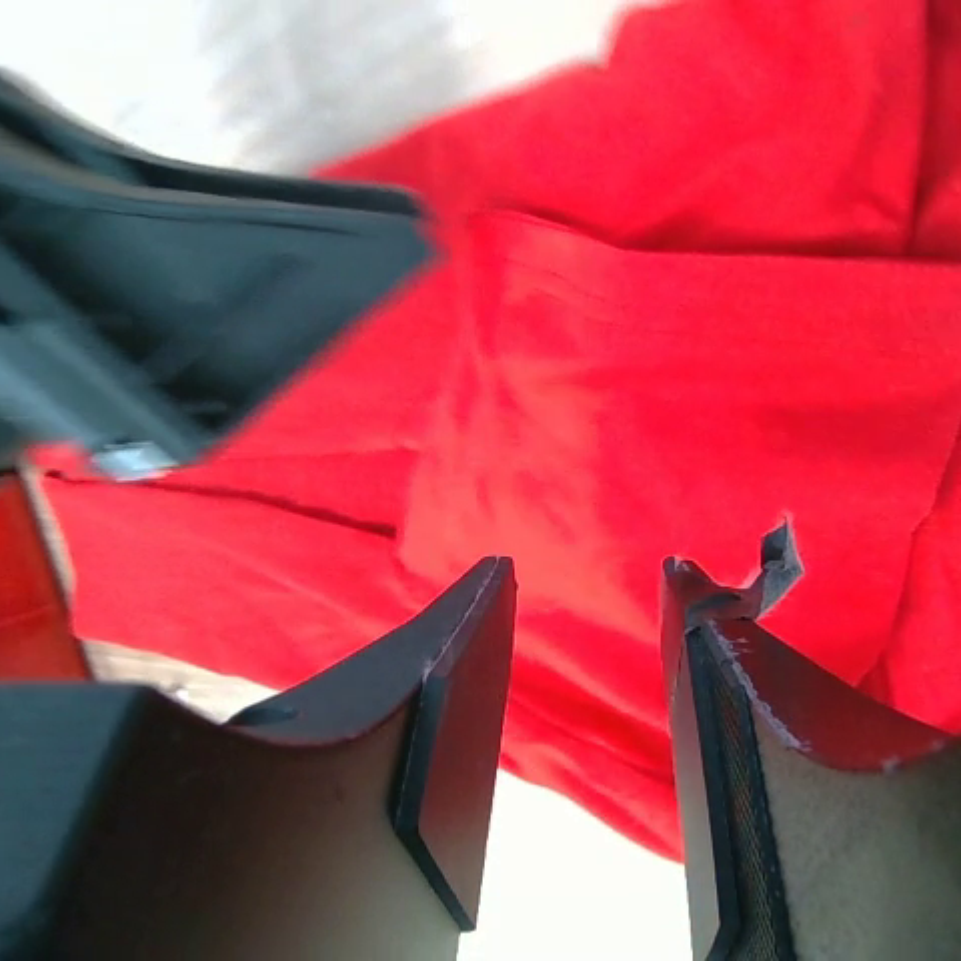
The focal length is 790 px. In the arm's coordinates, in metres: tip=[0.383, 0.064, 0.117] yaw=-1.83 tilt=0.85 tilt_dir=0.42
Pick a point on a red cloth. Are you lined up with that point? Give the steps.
Red cloth: at (771, 269)
Going straight down, the gripper lands at: (760, 487)
Offset right in the picture ≈ 0.002 m
Offset up in the picture ≈ 0.058 m
Picture right, in the arm's axes = (cos(yaw), sin(yaw)) = (cos(-1.83), sin(-1.83)) = (-0.256, -0.967)
Picture up, in the arm's axes = (-sin(yaw), cos(yaw)) = (0.967, -0.256)
Move = offset right × picture right + offset up × picture up = 0.002 × (-0.256, -0.967) + 0.058 × (0.967, -0.256) = (0.056, -0.017) m
New position = tip + move = (0.383, 0.064) + (0.056, -0.017) = (0.439, 0.047) m
Distance to move = √(0.056² + (-0.017)²) = 0.059 m
Lined up (within 0.02 m)? 0.059 ≥ 0.02, so no
